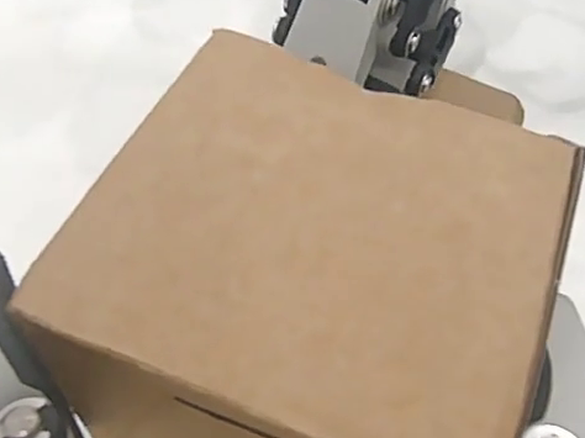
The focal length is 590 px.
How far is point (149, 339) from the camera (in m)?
0.092
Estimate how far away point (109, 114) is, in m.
0.219
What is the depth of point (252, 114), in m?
0.119
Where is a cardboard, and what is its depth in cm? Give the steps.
Pixel: (293, 309)
Edges: (96, 184), (535, 377)
Apparent size = √((535 − 96)² + (377 − 184)²) = 480 px
Physical size ≈ 8.2 cm
Depth = focal length × physical size ÷ apparent size = 590 × 8.2 ÷ 480 = 10.1 cm
